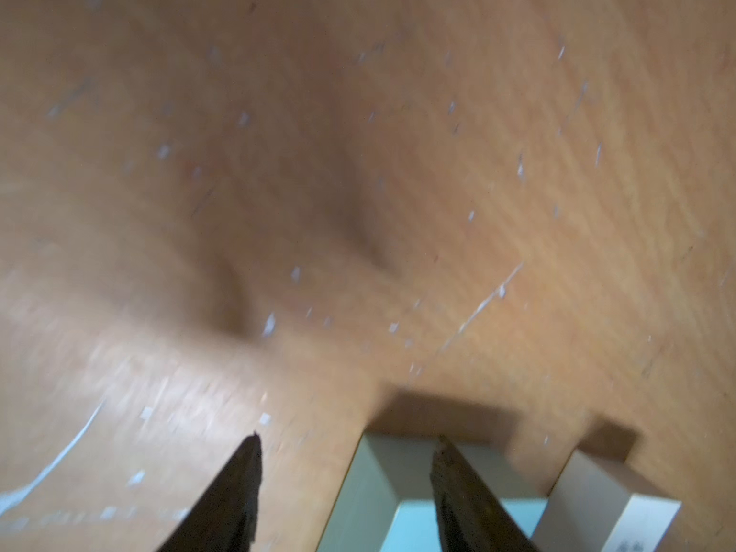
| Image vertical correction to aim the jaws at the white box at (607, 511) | Down |
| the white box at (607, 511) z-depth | 199 millimeters |
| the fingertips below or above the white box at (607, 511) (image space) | Above |
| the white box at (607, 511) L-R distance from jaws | Right 171 millimeters |
